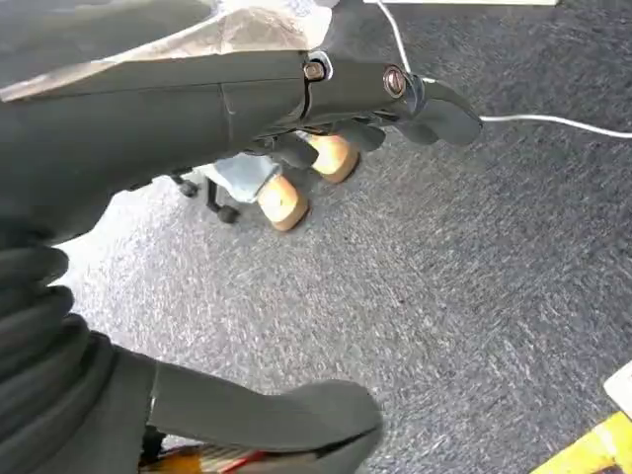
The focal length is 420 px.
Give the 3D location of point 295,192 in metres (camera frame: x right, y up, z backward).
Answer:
(-0.046, 0.108, -1.031)

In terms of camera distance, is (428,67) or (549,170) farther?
(428,67)

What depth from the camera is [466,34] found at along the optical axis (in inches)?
38.13

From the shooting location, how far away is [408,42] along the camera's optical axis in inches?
43.05

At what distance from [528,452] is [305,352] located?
1.389ft

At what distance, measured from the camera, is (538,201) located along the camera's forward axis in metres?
0.662

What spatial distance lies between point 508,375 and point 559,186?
31.8 cm

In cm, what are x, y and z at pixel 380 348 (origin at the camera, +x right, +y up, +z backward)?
(11.2, -19.0, -71.7)

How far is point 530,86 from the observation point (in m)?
0.782

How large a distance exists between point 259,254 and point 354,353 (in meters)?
0.410

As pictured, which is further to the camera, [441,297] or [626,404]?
[441,297]

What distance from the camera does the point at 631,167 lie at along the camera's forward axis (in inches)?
23.42

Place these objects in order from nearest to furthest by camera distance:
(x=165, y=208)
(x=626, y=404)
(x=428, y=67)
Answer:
(x=626, y=404), (x=428, y=67), (x=165, y=208)

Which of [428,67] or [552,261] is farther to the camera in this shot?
[428,67]

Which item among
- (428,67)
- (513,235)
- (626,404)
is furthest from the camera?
(428,67)

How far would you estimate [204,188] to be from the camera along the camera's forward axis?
4.633 ft

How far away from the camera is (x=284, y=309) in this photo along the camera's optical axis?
2.984 feet

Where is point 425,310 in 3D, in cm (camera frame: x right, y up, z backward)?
(18.5, -12.4, -70.0)

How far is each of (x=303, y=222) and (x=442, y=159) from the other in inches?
14.09

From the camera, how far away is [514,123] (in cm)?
76.6

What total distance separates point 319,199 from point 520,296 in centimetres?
54.0

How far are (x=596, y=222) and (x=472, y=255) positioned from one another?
0.193 metres

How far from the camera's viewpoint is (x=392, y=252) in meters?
0.806
